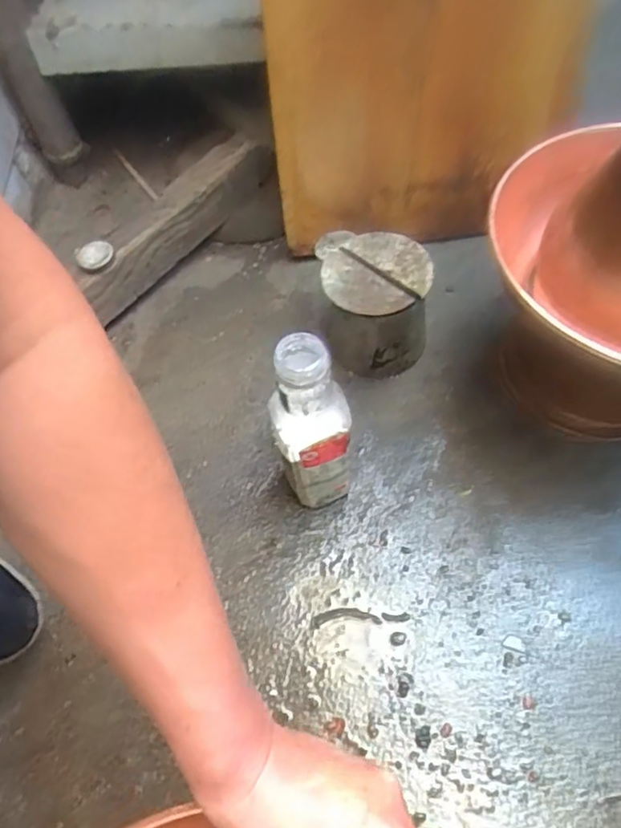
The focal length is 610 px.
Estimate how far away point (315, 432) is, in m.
0.485
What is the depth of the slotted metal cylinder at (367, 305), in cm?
64.5
